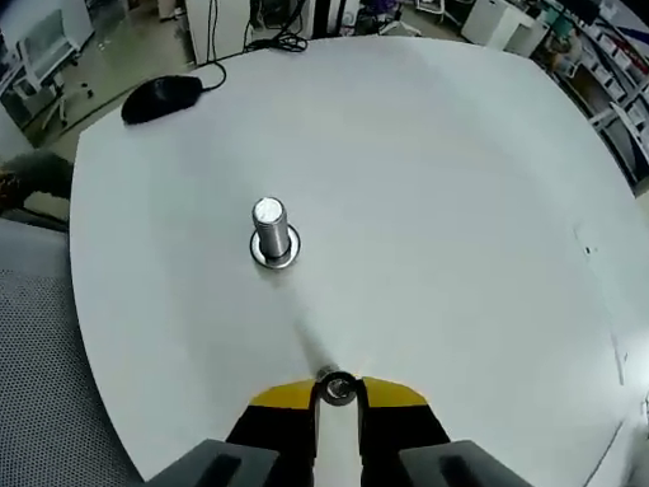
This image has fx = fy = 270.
Tell me: the spot at (521, 117) or the spot at (296, 410), which is nearer the camera? Format: JSON
Answer: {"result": "spot at (296, 410)"}
Pick the farther one: the spot at (257, 448) or the spot at (288, 209). Format: JSON
Answer: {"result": "spot at (288, 209)"}
So how far away from us is the spot at (145, 450) in this picture in inches? Format: JSON
Answer: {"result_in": 5.1}
Need depth of the spot at (224, 343) from the camera. In inches, please. Format: JSON
Answer: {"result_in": 6.9}
I need the actual distance from the spot at (296, 410) to the spot at (329, 421), not the on-screen one. In inches, please. Format: JSON
Answer: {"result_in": 4.1}
The spot at (329, 421): less than 4 inches from camera? Format: JSON
Answer: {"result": false}
How far do you reckon the spot at (224, 343) is from the spot at (145, 450) in inches? Format: JSON
Answer: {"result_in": 5.1}
Q: distance between the spot at (257, 448) and the spot at (521, 117) in inches? Format: JSON
Answer: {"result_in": 21.8}
